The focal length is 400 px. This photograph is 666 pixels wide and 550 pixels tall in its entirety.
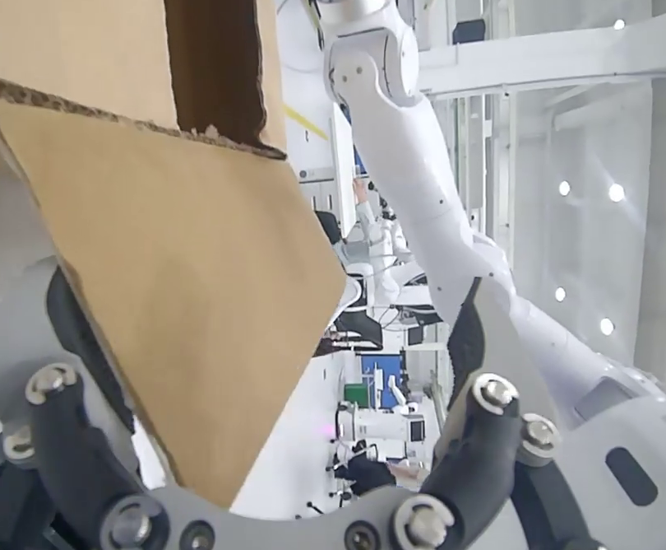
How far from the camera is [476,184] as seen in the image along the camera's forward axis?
679.7 centimetres

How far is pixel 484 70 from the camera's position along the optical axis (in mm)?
4706

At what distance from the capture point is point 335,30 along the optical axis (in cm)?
39.9

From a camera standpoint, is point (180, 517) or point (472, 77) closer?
point (180, 517)

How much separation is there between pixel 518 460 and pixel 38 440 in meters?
0.093

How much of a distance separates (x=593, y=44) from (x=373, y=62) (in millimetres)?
5176

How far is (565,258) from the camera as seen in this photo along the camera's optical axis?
6.173 m

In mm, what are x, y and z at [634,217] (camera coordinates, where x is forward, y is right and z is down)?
(5123, 3687, -702)

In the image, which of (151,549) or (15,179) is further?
(15,179)

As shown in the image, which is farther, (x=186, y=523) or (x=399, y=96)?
(x=399, y=96)

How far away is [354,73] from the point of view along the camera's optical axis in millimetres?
427

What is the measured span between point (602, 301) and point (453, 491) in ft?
22.522

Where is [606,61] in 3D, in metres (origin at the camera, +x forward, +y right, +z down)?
(4.241, 2.864, -2.237)

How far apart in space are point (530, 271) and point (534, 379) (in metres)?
7.340

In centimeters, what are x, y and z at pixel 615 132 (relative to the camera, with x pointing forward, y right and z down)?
(505.5, 345.7, -174.2)

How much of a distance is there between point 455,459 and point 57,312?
0.090 m

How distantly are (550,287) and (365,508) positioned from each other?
731.4 centimetres

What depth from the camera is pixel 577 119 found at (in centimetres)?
555.1

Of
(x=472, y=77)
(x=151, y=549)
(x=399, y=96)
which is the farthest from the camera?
(x=472, y=77)

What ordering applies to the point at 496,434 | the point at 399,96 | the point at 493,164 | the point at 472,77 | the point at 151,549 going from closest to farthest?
the point at 151,549 < the point at 496,434 < the point at 399,96 < the point at 472,77 < the point at 493,164

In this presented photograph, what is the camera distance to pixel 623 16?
4.335m

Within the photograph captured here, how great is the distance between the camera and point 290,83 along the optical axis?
350.7 cm

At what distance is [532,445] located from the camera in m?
0.082
